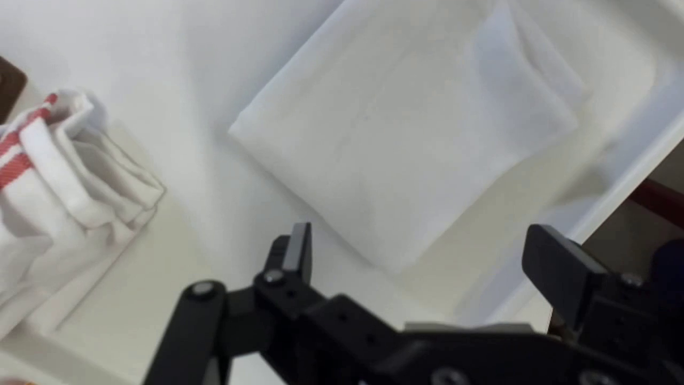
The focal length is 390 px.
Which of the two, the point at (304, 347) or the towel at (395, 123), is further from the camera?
the towel at (395, 123)
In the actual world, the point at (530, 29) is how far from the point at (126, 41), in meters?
~0.246 meters
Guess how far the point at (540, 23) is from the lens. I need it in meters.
It's roughly 0.238 meters from the lens.
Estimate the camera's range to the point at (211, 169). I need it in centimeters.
The depth is 26.3 centimeters.
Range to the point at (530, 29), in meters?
That's 0.236 meters.
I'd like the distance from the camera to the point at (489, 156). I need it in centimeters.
Roughly 25.4 centimeters from the viewpoint.
